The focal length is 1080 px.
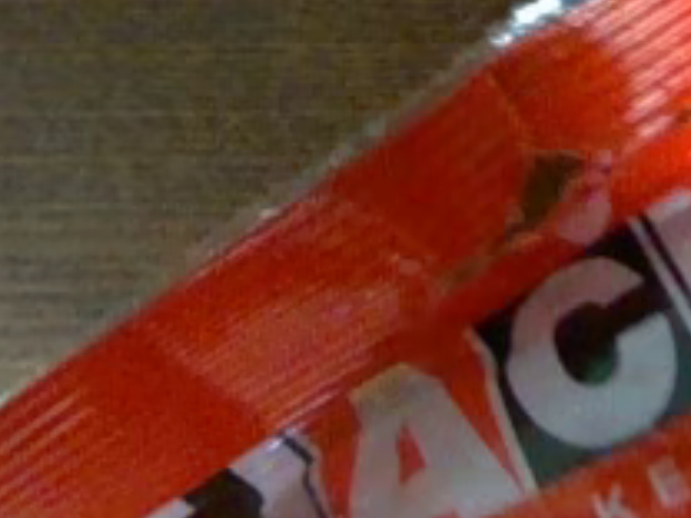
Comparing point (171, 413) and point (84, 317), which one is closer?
point (171, 413)

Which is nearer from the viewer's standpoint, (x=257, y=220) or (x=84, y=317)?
(x=257, y=220)

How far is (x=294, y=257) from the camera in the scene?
3.50 inches

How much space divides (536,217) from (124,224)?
0.207ft

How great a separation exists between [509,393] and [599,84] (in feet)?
0.089

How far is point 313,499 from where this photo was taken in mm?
96

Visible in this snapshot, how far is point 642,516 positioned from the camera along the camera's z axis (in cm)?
8.5

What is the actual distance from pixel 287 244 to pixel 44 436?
2.4 centimetres

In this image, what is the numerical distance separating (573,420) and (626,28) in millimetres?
33

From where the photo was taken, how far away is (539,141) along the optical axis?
0.088 metres

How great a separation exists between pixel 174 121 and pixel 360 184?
0.179ft

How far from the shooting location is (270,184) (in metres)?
0.136

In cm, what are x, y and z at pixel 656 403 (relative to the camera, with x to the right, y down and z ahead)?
(2.6, 1.2, 8.7)

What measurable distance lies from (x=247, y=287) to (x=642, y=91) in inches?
1.40

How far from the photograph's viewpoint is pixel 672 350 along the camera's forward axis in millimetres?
88

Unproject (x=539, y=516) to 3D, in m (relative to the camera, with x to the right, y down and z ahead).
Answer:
(0.016, 0.021, 0.088)

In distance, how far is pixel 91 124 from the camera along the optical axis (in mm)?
137

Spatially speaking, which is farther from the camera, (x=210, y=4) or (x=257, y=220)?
(x=210, y=4)

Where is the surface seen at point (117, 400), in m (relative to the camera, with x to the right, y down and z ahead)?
(-0.017, 0.011, 0.092)

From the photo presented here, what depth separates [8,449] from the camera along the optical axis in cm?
9.2

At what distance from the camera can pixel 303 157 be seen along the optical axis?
13.5 cm
